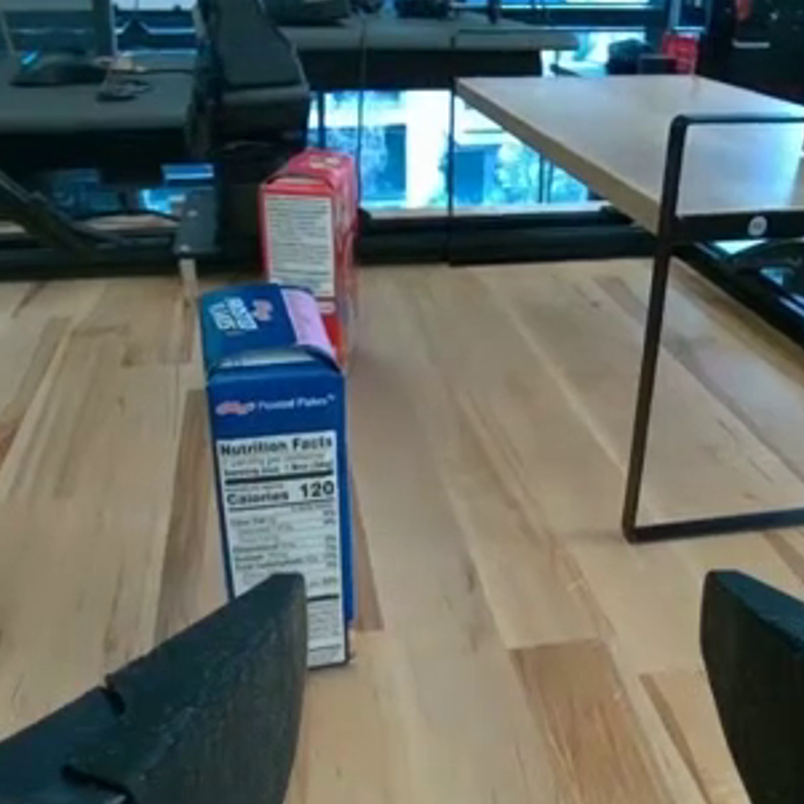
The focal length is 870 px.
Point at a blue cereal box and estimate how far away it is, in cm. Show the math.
Location: (271, 367)
Edge pixels: (217, 482), (345, 469)
Span in pixels = sqrt((345 - 217)^2 + (482 - 469)^2) = 129 px
Real span ≈ 4.0 cm
Distance = focal length * real span / span in pixels = 870 * 4.0 / 129 = 27.0 cm
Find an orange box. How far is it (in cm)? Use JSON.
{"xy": [305, 190], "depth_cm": 45.9}
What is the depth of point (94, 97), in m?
1.075
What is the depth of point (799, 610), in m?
0.091
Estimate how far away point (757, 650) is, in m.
0.090
